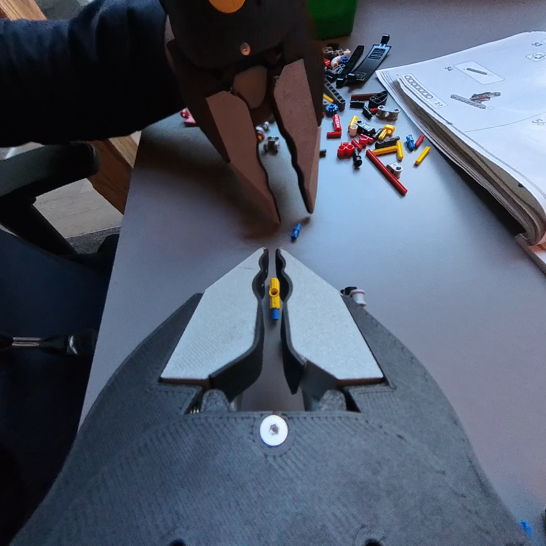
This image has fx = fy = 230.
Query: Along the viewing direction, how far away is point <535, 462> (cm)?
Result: It's roughly 11.7 centimetres from the lens.
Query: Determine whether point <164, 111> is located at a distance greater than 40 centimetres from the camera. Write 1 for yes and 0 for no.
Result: 0
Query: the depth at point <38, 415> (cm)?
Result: About 18.6 centimetres from the camera.
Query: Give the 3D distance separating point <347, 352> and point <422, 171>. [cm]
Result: approx 21.6 centimetres
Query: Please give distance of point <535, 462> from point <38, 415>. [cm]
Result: That's roughly 33.2 centimetres.
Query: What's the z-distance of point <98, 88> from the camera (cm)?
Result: Close to 22.5 centimetres.
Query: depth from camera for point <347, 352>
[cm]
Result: Point <347, 352> sits about 7.2 centimetres away.
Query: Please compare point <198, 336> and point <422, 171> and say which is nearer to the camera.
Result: Point <198, 336> is closer.
